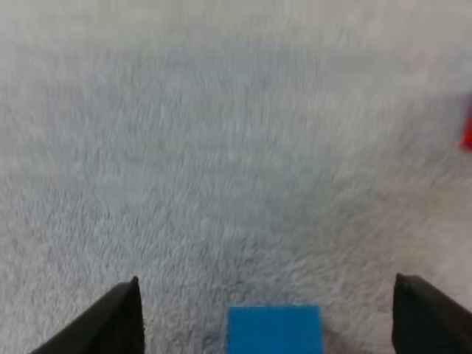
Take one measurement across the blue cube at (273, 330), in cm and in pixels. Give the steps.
True size ≈ 3.8 cm
Edge pixels: (228, 330), (321, 330)
Size in pixels = 321 - 228 = 93 px
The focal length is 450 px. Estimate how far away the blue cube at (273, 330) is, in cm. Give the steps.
Distance = focal length × true size / size in pixels = 450 × 3.8 / 93 = 18.4 cm
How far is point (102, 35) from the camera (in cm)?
31.5
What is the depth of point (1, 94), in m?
0.304
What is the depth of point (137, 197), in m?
0.262
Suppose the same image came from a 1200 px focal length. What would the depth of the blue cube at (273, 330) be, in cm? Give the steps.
Distance = focal length × true size / size in pixels = 1200 × 3.8 / 93 = 49.0 cm
